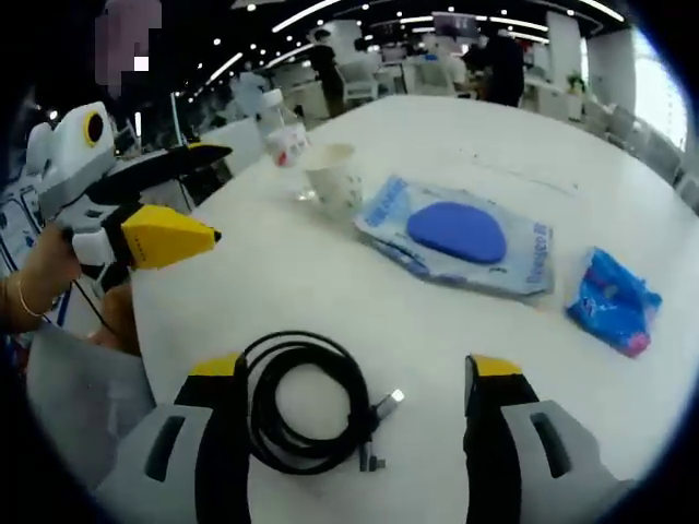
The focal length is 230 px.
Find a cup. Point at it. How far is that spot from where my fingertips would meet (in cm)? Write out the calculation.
Where the fingertips would meet: pixel (373, 352), depth ≈ 12.8 cm
Cup: pixel (335, 174), depth ≈ 23.7 cm
Ahead = object depth - fingertip depth = 23.7 - 12.8 = 10.9 cm
Right of the fingertips ≈ -3.1 cm
Down from the fingertips ≈ -14.6 cm
Distance = √(ahead² + right² + down²) = √(10.9² + (-3.1)² + (-14.6)²) = 18.5 cm
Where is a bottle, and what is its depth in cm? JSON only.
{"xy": [282, 130], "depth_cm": 26.3}
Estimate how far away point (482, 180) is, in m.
0.289
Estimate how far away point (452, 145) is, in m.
0.381
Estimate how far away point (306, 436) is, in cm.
13.2
